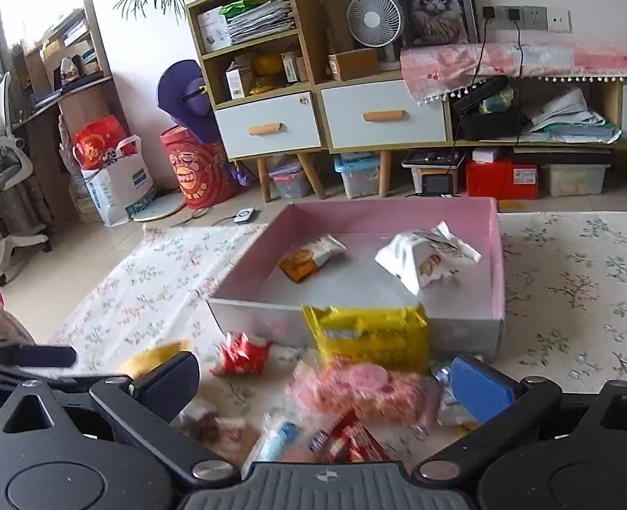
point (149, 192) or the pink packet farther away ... point (149, 192)
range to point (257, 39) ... 106 centimeters
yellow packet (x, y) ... (369, 336)
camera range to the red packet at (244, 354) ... 29 centimeters
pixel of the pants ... not in this picture
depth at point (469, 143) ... 103 centimeters
